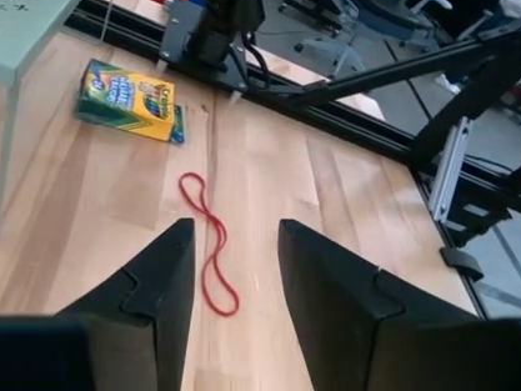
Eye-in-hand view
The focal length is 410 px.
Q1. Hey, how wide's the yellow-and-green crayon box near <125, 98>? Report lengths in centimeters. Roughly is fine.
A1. My estimate is 10 centimeters.

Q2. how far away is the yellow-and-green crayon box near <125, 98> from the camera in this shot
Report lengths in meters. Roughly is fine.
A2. Looks like 0.42 meters.

